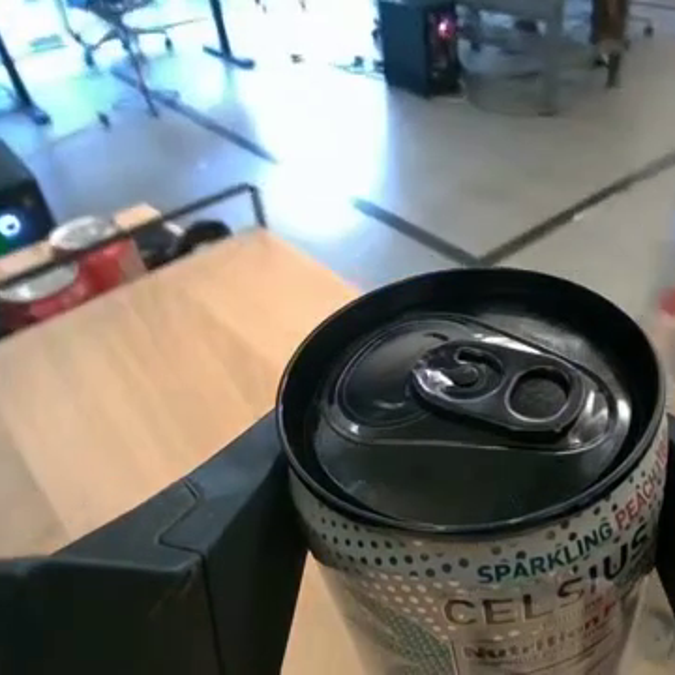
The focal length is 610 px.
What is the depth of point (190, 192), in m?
2.74
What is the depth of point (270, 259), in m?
0.41
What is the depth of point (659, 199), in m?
2.45
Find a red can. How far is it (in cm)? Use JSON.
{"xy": [55, 291], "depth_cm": 44.0}
